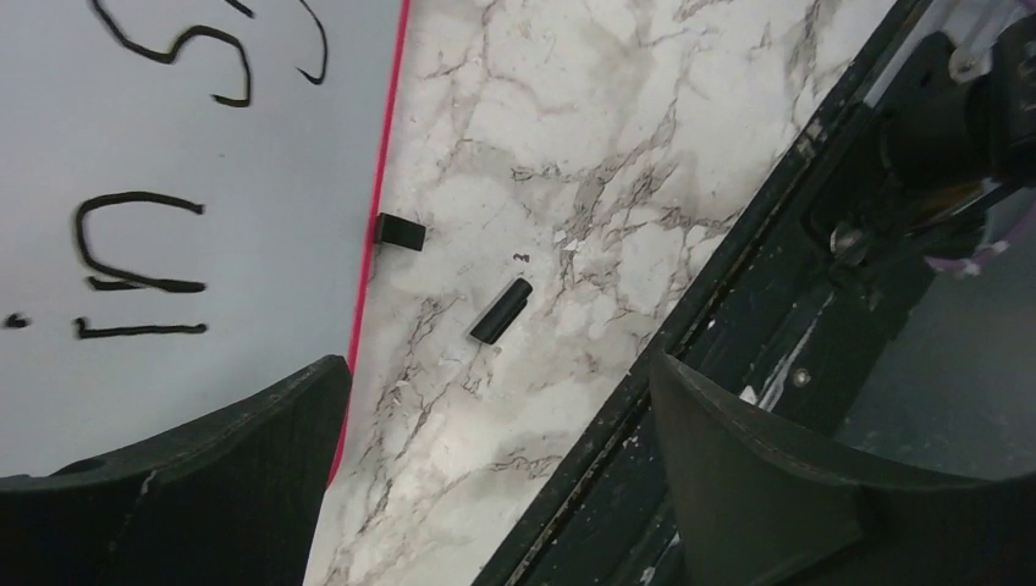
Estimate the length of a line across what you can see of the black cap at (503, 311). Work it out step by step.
Physical span ≈ 4.0 cm
Endpoints: (479, 339), (528, 283)
Span in the image = √((528 − 479)² + (339 − 283)²) = 74 px
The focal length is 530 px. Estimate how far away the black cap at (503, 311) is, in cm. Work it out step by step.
Distance = focal length × physical span / span in the image = 530 × 4.0 / 74 = 28.6 cm
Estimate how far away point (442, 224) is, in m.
0.285
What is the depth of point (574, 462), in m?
0.304
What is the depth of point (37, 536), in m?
0.054
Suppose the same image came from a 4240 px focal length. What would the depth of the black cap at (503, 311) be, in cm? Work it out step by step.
Distance = focal length × physical span / span in the image = 4240 × 4.0 / 74 = 229.2 cm
